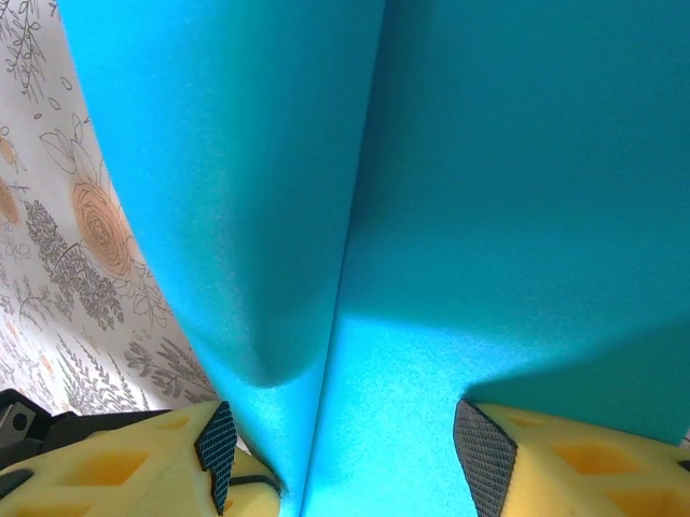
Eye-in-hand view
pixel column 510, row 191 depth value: 7 centimetres
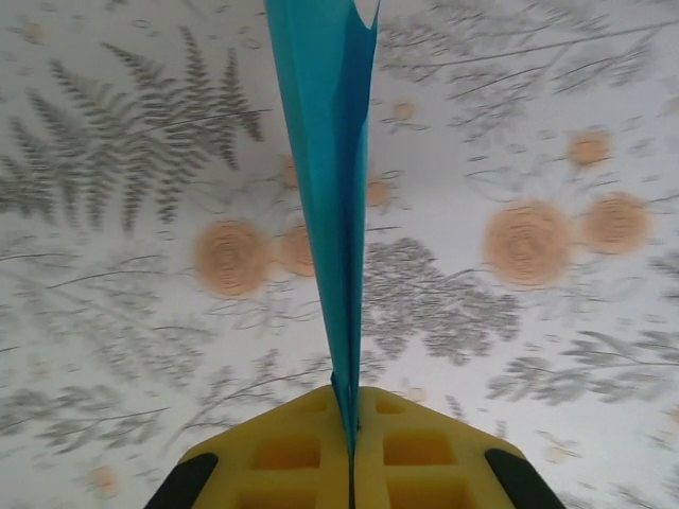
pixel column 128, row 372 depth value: 22 centimetres
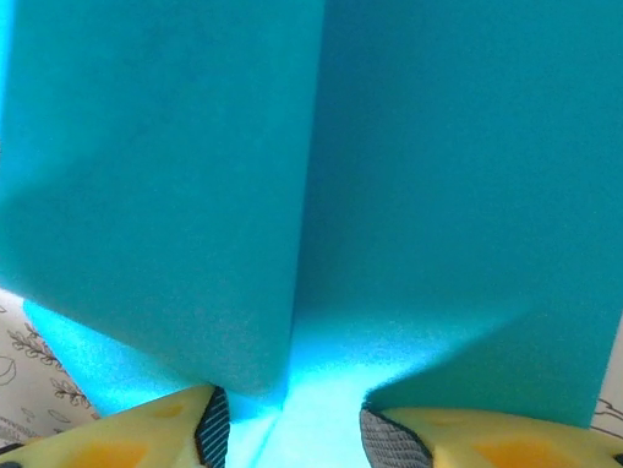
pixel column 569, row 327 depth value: 7 centimetres
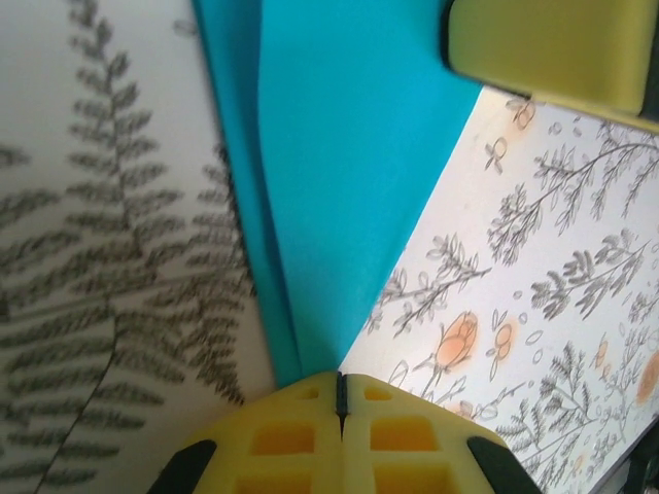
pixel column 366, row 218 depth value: 9 centimetres
